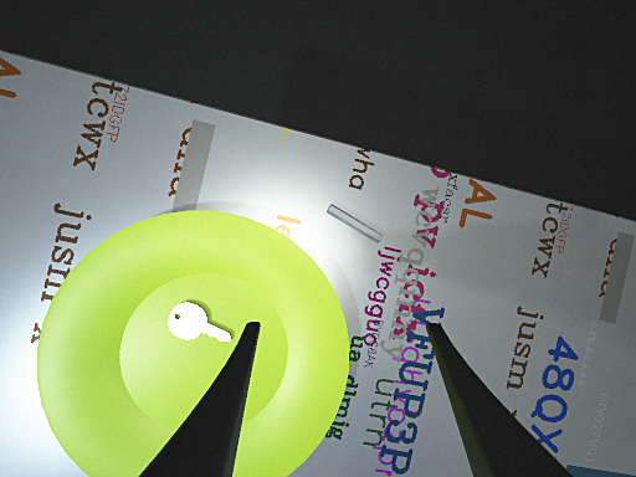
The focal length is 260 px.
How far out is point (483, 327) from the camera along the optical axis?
209 millimetres

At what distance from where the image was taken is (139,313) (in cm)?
18.0

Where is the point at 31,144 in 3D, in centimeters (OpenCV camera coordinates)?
(-19.1, -6.3, 17.6)

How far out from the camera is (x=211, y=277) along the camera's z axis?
0.185 meters

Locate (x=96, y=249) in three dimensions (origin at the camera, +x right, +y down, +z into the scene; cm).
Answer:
(-14.1, 0.7, 16.8)

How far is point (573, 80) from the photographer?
896mm

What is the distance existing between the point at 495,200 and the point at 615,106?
3.974 ft

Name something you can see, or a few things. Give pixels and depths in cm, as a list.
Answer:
- key [194,323]: 18.1 cm
- plate [159,375]: 18.2 cm

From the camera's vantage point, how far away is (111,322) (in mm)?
175

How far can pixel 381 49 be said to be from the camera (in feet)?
2.727

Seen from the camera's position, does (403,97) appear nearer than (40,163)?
No

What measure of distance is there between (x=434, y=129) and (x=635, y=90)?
0.752 meters

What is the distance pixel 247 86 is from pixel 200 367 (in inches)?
32.62

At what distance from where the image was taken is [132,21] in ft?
2.493

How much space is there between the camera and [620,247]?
22.0cm

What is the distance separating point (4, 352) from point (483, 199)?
358 mm

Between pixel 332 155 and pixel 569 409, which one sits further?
pixel 569 409

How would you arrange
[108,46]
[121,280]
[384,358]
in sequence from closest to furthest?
[121,280]
[384,358]
[108,46]
